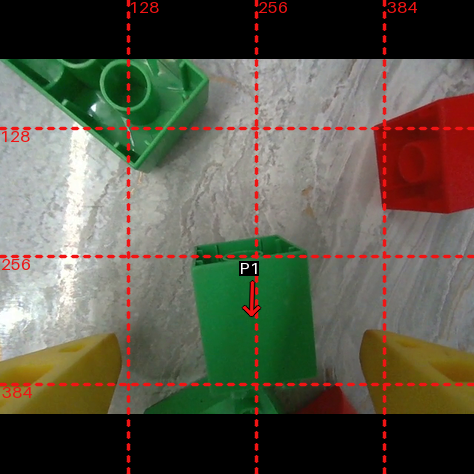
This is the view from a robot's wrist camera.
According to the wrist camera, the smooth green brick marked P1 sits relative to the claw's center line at two centimetres up.
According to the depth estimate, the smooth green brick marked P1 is eight centimetres from the camera.
